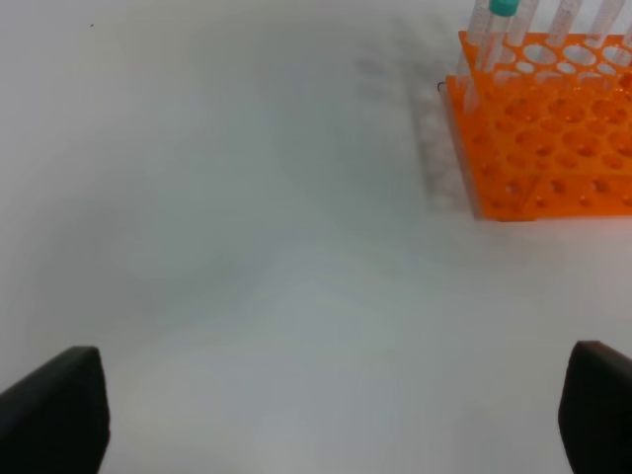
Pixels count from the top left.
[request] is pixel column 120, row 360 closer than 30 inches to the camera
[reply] Yes.
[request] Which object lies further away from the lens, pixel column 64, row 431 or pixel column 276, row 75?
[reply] Pixel column 276, row 75.
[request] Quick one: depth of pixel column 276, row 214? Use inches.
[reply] About 18.6 inches.
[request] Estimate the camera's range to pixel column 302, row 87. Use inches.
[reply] About 22.3 inches.
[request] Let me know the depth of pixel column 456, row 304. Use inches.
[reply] About 17.3 inches.
